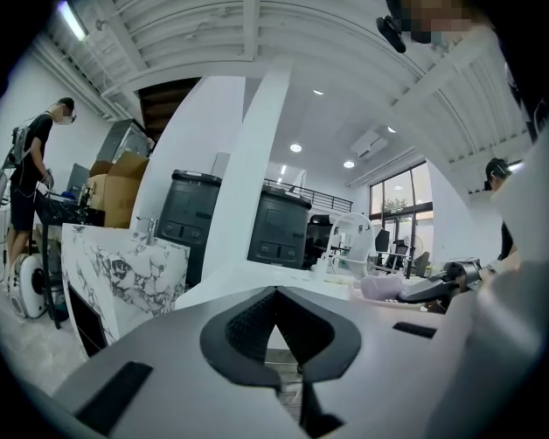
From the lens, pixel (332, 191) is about 22.5 feet away.
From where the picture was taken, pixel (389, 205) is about 17.0 feet away.
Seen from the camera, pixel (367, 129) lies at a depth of 13.5 feet.
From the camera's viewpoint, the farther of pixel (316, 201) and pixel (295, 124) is pixel (316, 201).
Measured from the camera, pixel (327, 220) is 6.4 feet away.
